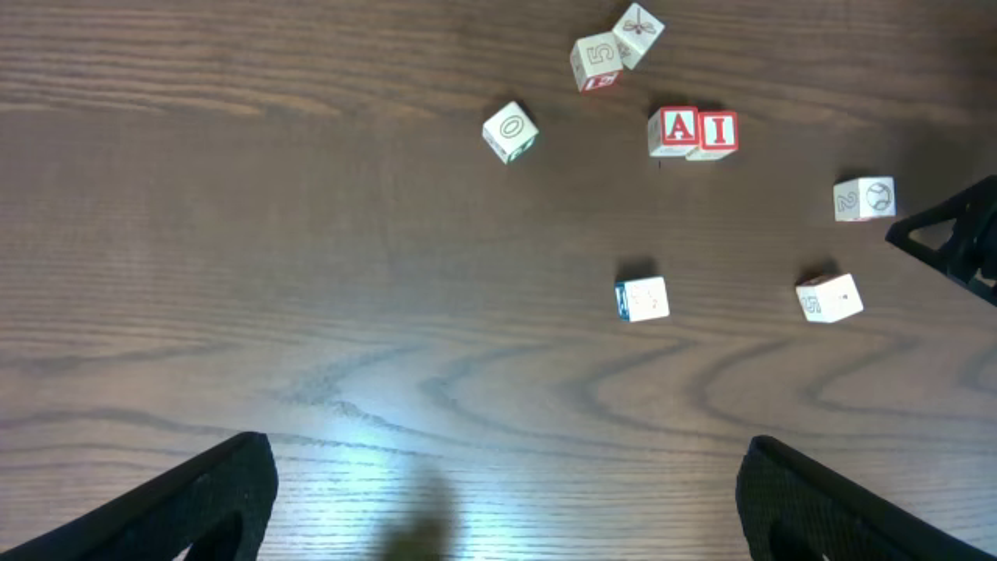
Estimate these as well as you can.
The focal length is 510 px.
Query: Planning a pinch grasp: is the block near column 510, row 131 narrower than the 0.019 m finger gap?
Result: No
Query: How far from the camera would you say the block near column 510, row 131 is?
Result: 0.376 m
